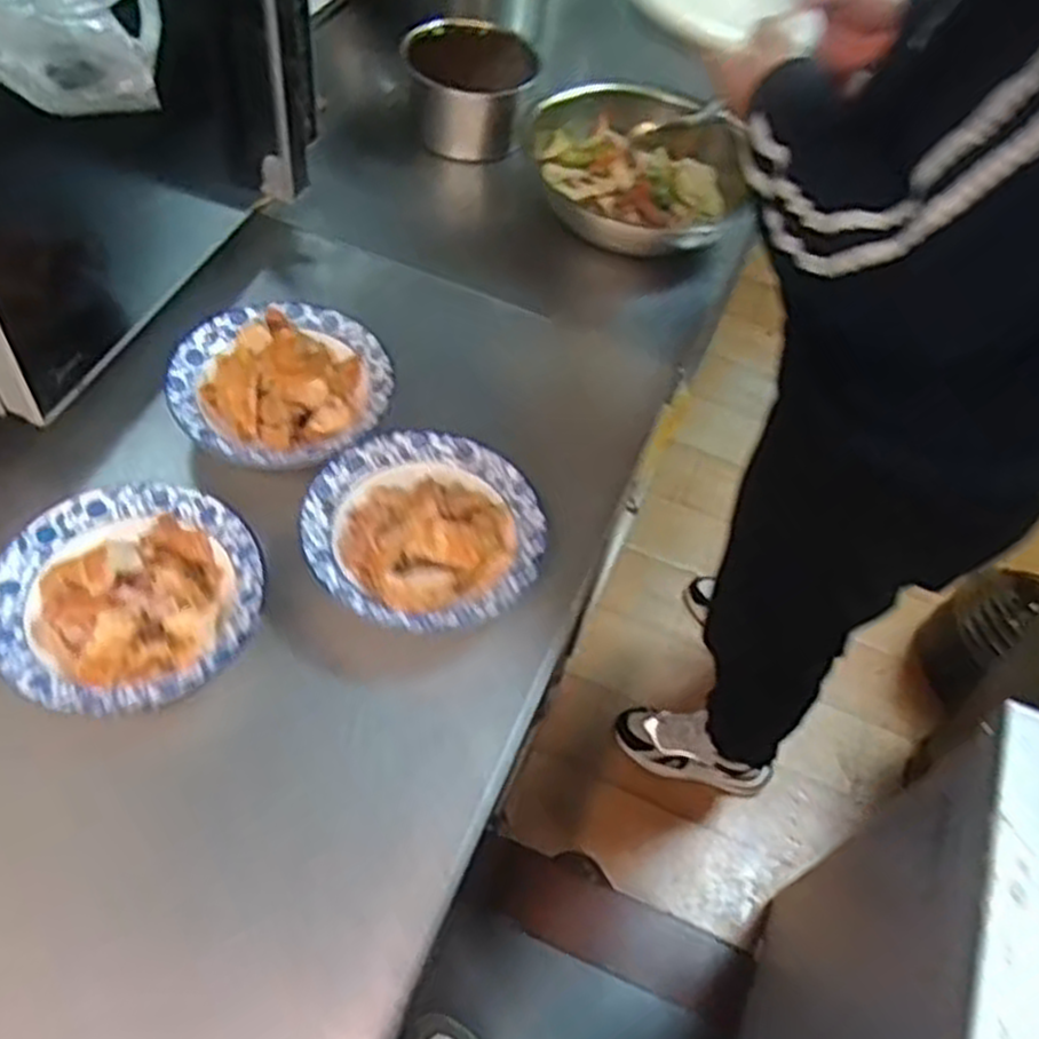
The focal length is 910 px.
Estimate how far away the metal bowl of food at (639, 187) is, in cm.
94.4
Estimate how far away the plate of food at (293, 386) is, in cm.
72.7
